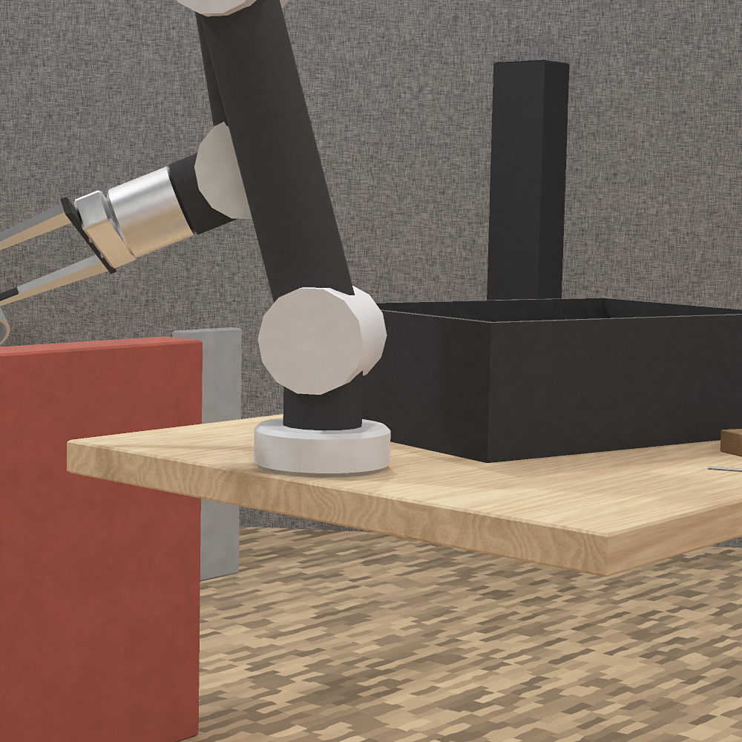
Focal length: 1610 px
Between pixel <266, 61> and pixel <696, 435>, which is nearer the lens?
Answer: pixel <266, 61>
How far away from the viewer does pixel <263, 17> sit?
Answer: 128 centimetres
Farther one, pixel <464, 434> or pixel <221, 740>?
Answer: pixel <221, 740>
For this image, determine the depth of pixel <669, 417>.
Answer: 150 centimetres
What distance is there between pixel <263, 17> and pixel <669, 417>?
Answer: 53 centimetres
